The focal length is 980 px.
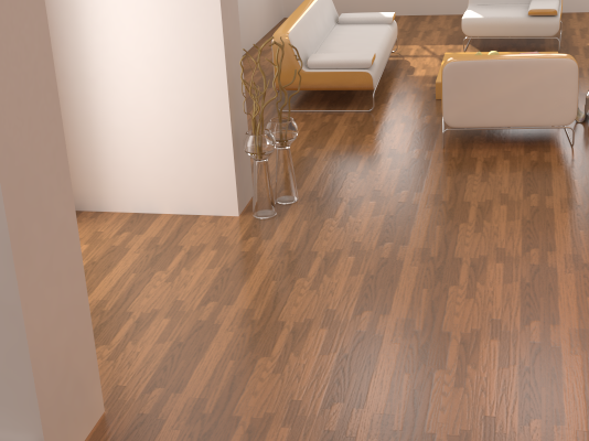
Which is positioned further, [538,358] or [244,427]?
[538,358]

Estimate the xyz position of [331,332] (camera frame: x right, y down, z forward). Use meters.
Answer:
(0.18, 0.53, 4.72)

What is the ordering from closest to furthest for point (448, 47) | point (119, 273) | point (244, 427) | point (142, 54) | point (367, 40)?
point (244, 427)
point (119, 273)
point (142, 54)
point (367, 40)
point (448, 47)

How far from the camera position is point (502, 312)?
4.80 m

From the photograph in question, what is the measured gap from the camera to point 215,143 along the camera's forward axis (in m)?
5.93

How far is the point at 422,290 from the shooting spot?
5.05 meters

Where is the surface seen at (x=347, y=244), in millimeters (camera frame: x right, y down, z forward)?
(305, 133, 5619)

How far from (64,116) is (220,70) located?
1091mm

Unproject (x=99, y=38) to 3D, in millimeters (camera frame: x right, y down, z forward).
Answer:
(-1175, -1100, 5812)

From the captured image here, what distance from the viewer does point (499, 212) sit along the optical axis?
591 cm

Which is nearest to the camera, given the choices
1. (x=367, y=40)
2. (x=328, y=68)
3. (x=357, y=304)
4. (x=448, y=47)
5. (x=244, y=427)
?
(x=244, y=427)

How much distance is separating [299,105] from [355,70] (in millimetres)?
651

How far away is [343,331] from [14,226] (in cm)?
186

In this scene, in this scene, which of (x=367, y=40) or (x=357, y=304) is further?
(x=367, y=40)

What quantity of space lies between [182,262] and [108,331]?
30.9 inches

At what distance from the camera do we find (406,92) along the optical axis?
8.39m

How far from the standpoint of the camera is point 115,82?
5.91 metres

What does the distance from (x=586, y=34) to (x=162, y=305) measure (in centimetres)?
647

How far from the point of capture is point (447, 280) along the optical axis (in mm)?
5137

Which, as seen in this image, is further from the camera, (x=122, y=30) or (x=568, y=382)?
(x=122, y=30)

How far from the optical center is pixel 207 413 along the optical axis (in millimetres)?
4161

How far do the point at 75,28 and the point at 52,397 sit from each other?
2.81 m

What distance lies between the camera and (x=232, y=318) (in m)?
4.90
